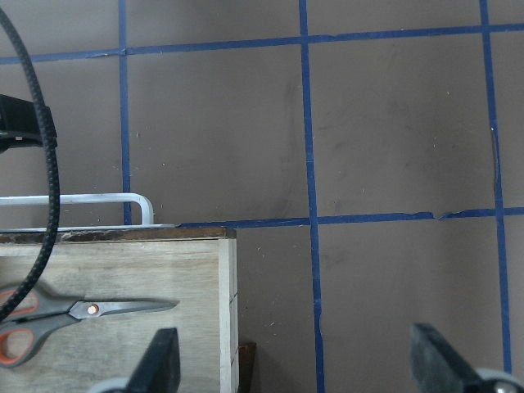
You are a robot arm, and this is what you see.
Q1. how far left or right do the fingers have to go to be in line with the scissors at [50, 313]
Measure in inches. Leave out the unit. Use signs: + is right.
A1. -8.7

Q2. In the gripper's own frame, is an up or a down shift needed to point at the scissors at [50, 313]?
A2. down

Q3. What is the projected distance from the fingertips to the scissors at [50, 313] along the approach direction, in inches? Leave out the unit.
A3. 7.8

